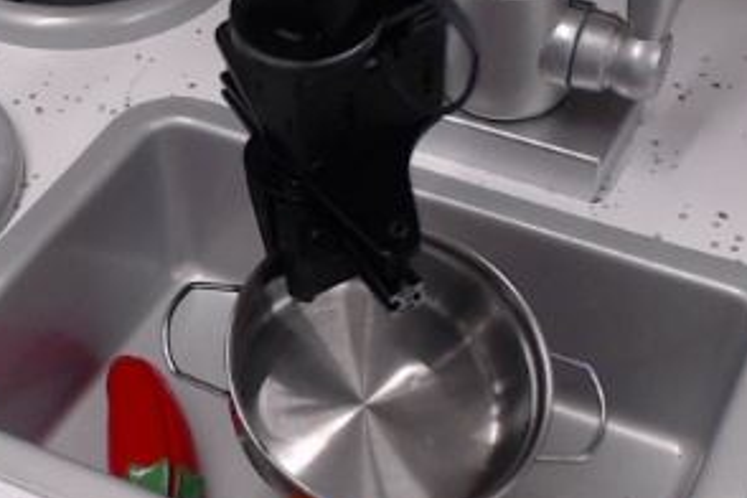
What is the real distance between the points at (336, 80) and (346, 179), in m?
0.03
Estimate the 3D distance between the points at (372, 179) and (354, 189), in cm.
0.6
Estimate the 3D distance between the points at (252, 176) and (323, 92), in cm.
6.0
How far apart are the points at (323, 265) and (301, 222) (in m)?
0.04
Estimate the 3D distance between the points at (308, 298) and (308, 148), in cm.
6.5
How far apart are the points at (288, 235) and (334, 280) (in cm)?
3.1
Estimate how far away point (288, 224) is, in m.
0.45
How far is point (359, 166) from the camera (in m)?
0.42
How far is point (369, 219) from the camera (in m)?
0.41
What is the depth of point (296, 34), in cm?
38.9
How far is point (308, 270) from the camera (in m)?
0.45
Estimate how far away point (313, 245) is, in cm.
44.0
